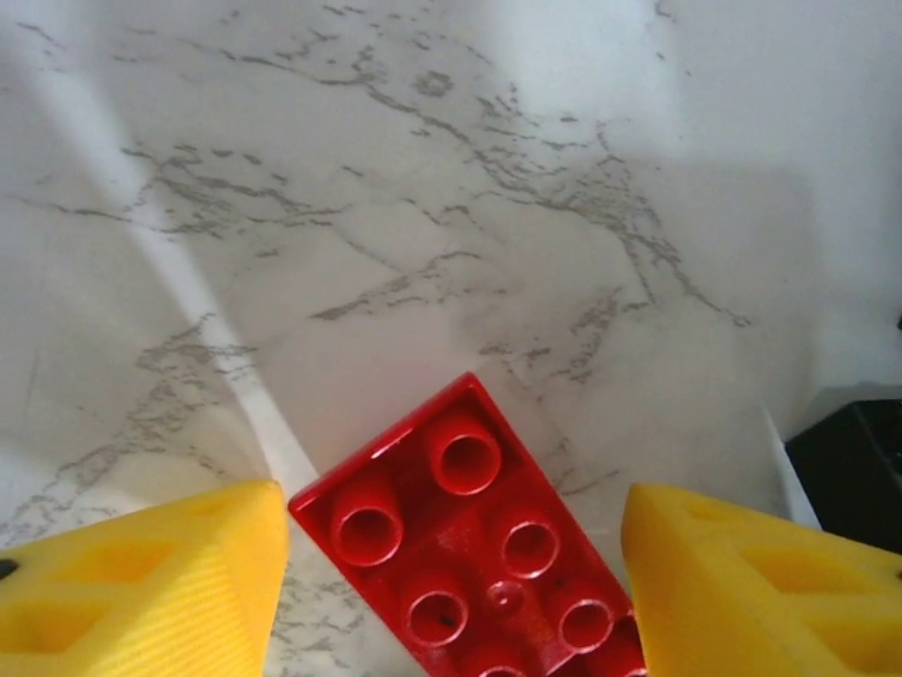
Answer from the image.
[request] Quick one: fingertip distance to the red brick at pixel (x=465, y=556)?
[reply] ~1.6 cm
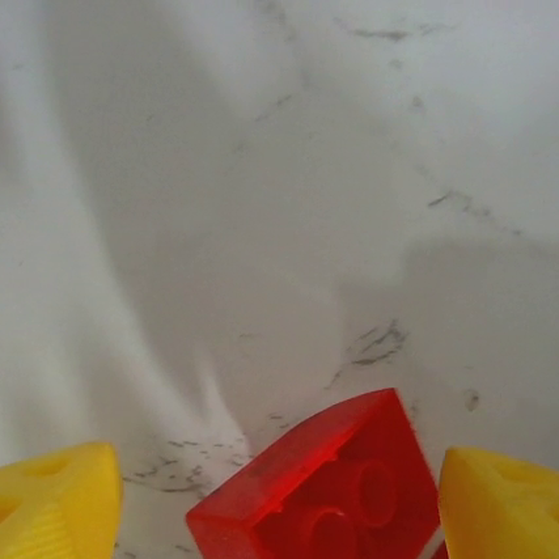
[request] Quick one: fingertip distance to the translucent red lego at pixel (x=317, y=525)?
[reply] ~1.2 cm
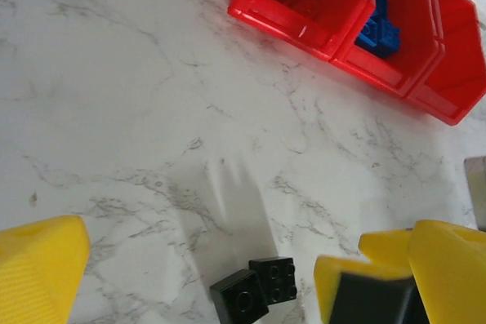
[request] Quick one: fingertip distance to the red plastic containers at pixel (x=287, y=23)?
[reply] ~24.9 cm
